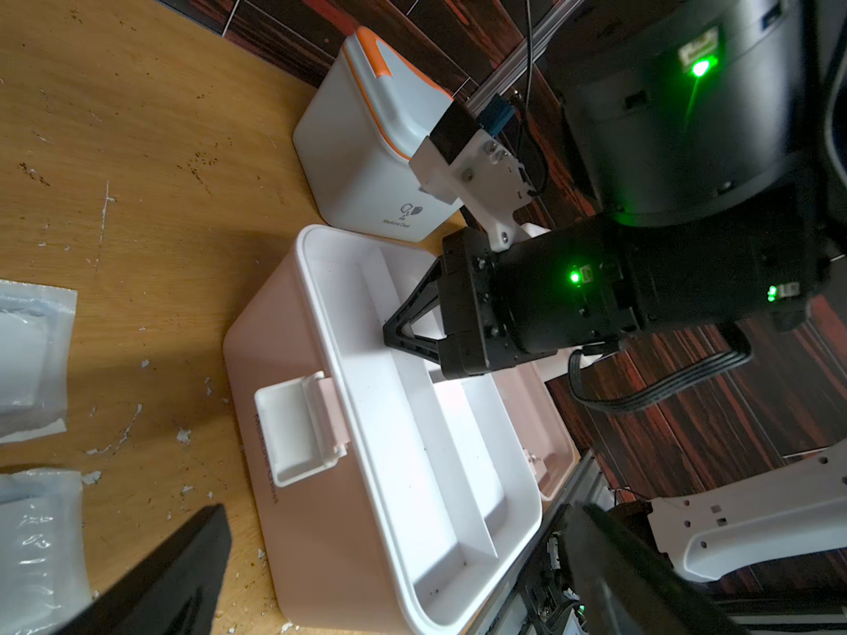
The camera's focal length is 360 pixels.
how far left-right is the latch located at [296, 435] relative to the hand
A) left by 4.6 cm
B) right by 4.6 cm
A

How much farther forward along the tool axis is the latch located at [296, 435] than the fingertips?
A) 3.4 cm
B) 6.8 cm
B

